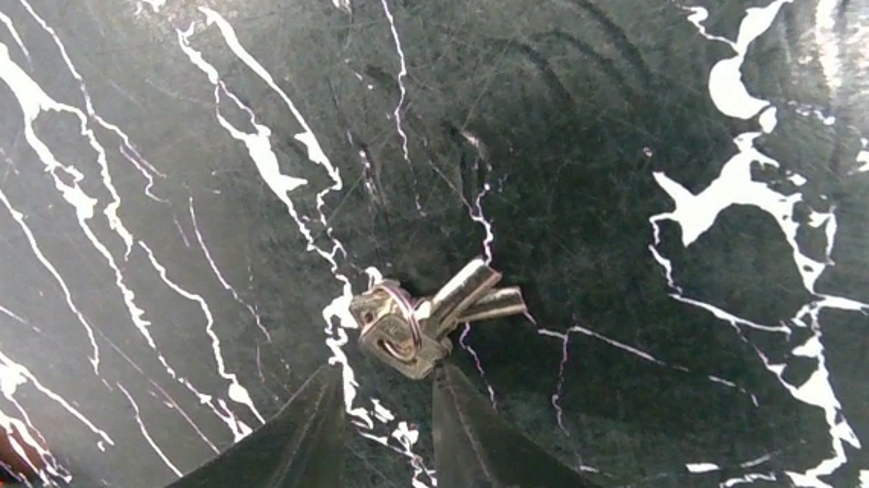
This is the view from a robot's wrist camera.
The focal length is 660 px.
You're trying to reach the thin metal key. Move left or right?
right
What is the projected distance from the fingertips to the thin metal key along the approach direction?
about 8 mm
